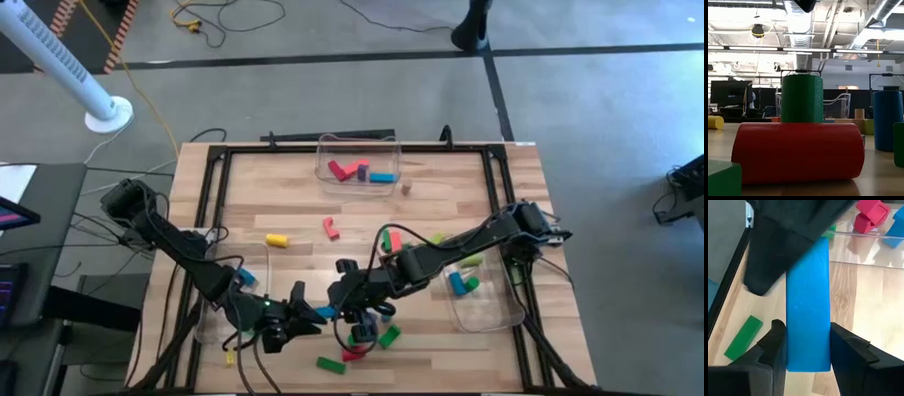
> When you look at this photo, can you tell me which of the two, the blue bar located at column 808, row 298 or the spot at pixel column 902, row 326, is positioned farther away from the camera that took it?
spot at pixel column 902, row 326
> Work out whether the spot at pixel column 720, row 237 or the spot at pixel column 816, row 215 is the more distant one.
spot at pixel column 720, row 237
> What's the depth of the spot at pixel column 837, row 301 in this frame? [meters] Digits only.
0.310
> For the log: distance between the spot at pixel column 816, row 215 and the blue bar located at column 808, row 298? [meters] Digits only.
0.042
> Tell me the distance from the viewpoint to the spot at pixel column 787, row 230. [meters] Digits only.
0.084
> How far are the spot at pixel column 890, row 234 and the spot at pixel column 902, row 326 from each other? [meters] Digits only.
0.172
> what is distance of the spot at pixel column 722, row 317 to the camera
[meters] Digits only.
0.304
